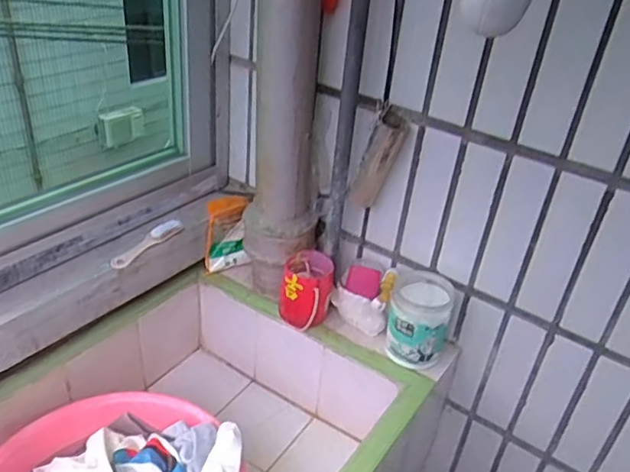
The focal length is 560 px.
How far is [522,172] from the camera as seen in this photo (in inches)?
34.90

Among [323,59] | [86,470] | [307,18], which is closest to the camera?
[86,470]

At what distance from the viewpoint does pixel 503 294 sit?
984 mm

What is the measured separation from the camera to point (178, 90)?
1123mm

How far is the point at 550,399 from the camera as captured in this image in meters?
1.01

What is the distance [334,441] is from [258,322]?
0.912 feet

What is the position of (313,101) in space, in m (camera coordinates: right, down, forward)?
(-0.002, -0.242, 1.009)

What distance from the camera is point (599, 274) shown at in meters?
0.90

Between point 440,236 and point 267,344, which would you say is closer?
point 440,236

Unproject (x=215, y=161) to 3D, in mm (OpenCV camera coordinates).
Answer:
(-218, -163, 1233)

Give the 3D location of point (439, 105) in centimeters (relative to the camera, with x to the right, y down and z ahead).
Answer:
(20.1, -21.1, 91.0)

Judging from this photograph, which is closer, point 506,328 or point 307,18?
point 307,18

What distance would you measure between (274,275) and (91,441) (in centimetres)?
42.4

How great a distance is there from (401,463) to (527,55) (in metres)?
0.93

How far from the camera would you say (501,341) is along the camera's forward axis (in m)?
1.03

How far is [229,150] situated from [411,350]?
59.1 cm

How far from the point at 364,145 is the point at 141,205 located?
0.45 metres

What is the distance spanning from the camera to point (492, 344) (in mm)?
1040

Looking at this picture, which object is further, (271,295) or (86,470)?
(271,295)

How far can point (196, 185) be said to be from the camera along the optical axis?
1199mm

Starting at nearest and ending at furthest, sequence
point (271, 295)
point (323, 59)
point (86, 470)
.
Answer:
point (86, 470)
point (323, 59)
point (271, 295)

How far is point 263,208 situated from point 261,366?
0.36 metres

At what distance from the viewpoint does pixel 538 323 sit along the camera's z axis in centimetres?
96.5
